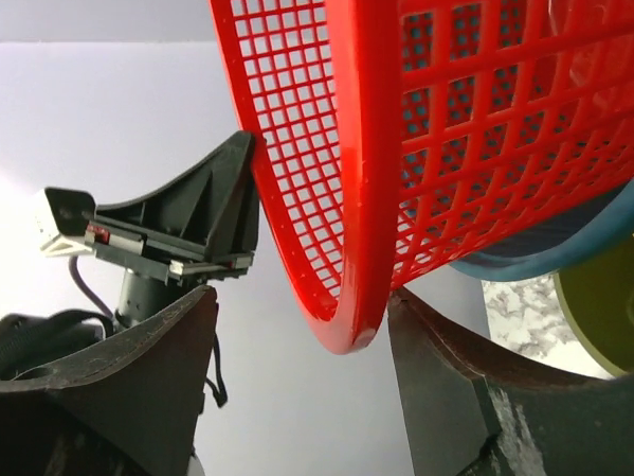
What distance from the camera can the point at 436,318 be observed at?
0.108 m

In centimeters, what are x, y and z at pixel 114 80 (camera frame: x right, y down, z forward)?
(-39.9, -31.1, 81.7)

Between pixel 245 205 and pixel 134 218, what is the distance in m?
0.075

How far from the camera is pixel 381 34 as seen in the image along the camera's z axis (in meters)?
0.068

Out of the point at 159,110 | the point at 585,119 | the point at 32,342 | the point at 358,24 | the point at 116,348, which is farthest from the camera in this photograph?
the point at 159,110

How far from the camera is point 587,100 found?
11.5cm

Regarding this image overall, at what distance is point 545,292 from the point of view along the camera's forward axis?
1.836ft

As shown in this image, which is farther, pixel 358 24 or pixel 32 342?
pixel 32 342

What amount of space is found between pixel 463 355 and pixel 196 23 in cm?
86.8

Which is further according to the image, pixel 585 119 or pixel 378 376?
pixel 378 376

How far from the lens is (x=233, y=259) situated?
285mm

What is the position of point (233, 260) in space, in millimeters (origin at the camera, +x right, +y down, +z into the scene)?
(-57, 15, 285)

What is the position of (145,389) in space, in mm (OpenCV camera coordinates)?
(-37, 33, 89)

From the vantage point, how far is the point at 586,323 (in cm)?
29.3

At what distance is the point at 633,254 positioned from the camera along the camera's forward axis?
1.005 ft

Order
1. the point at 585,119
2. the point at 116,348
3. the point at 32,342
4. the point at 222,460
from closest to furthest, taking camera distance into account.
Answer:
the point at 116,348 < the point at 585,119 < the point at 32,342 < the point at 222,460

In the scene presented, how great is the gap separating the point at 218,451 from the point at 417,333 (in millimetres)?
666

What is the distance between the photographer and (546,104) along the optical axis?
10.9 cm

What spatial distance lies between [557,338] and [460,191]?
20.35 inches

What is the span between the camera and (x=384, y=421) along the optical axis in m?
0.700

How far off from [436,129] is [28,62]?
3.206 ft

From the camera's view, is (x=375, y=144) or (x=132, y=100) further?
(x=132, y=100)

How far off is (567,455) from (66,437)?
6.8cm
